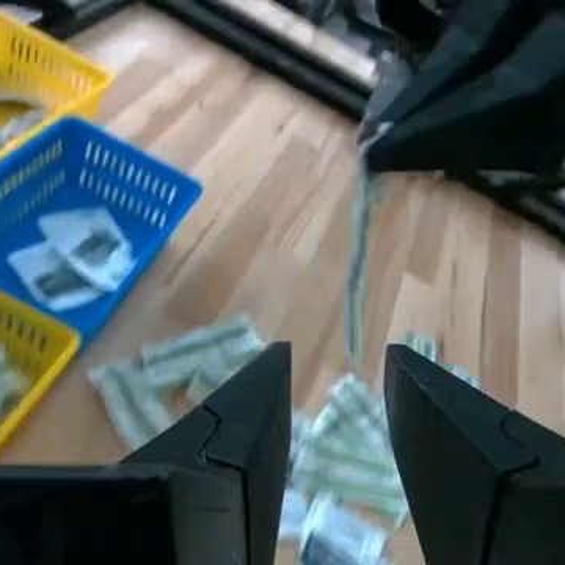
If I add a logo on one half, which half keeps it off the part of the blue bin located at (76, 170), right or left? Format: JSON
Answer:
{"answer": "right"}
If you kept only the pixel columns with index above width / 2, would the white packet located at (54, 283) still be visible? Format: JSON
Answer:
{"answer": "no"}
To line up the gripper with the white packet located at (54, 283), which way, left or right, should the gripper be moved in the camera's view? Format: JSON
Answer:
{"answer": "left"}
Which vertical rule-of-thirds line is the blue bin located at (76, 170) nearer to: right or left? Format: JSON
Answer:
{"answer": "left"}
